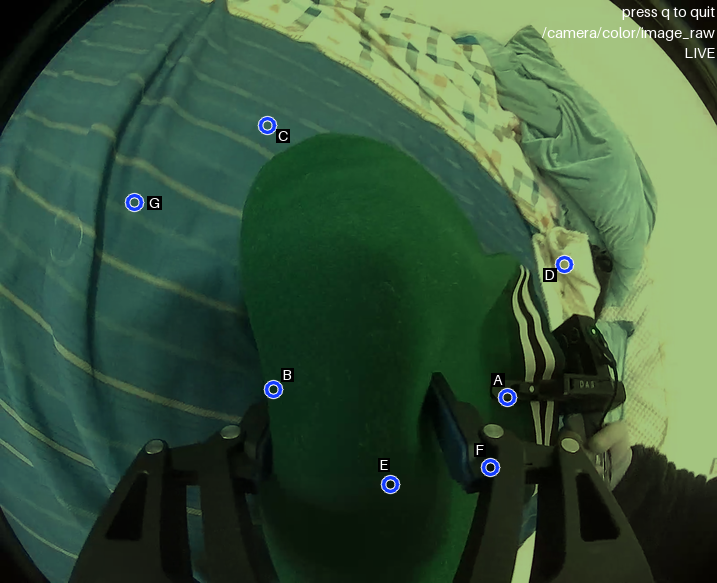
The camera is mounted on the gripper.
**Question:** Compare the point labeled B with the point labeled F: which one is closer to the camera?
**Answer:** point labeled F

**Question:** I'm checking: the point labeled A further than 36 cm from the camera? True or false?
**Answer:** False.

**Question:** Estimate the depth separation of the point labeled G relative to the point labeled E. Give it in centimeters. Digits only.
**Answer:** 4.5

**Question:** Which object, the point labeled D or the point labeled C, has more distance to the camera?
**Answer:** point labeled D

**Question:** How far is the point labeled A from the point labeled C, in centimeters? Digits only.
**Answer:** 29.5

